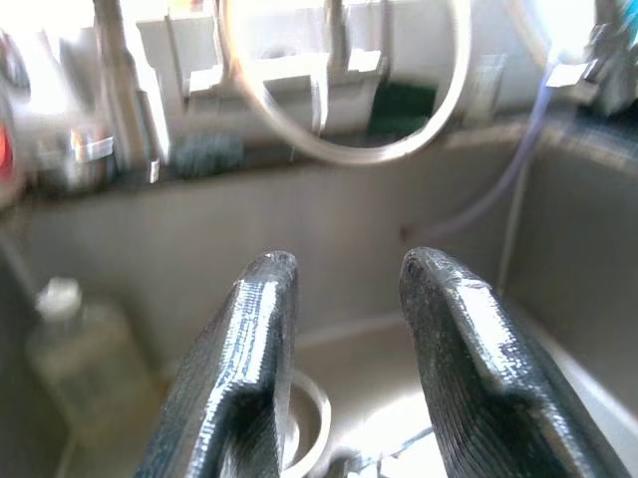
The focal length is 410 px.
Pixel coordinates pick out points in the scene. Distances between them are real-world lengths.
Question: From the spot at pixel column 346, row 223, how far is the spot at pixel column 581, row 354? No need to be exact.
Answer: ~28 centimeters

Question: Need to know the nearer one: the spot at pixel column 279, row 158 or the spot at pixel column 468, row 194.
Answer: The spot at pixel column 279, row 158

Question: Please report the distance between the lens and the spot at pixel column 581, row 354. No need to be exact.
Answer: ~41 centimeters

